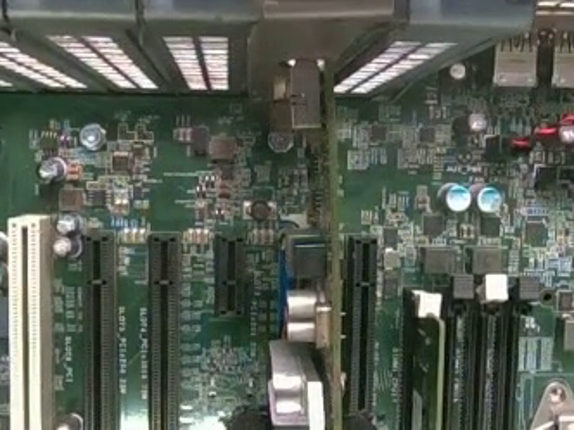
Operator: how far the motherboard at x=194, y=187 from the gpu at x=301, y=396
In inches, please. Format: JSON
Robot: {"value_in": 3.7}
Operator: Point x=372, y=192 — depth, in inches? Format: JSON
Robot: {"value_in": 8.6}
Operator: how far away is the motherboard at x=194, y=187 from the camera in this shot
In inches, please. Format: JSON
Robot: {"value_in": 8.4}
